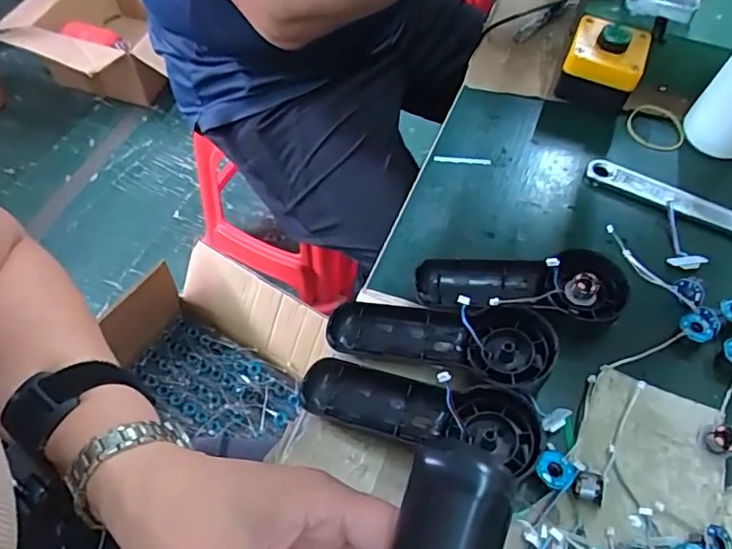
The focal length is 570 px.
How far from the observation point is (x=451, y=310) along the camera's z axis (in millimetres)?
399

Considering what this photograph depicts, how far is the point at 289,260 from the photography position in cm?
117.7

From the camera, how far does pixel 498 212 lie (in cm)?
49.3

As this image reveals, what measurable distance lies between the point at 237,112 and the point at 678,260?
56.1 cm

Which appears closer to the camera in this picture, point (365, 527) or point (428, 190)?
point (365, 527)

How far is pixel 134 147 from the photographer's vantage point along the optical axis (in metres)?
1.534

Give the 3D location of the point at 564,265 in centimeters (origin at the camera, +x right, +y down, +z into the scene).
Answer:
(14.9, -0.7, 42.8)

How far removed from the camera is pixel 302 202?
30.15 inches

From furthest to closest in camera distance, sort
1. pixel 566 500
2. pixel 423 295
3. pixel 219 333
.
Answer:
pixel 219 333 > pixel 423 295 > pixel 566 500

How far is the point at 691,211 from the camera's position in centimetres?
49.1

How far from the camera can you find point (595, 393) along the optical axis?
39.2 cm

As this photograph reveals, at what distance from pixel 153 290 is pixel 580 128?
0.713m

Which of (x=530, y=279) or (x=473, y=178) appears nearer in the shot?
(x=530, y=279)

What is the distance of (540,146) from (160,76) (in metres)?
1.255

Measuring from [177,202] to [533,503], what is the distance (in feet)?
4.163

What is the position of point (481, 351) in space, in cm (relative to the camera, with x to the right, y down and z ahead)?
(7.8, 5.3, 39.0)

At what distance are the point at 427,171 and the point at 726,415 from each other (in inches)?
11.72

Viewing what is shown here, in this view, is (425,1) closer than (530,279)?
No

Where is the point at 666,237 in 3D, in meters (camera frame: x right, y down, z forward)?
(0.254, -0.032, 0.485)

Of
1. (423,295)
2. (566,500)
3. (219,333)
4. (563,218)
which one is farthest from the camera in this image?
(219,333)

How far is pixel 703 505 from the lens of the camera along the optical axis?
13.95 inches

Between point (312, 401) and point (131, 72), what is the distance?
1429 mm

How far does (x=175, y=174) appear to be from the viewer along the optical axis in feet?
4.897
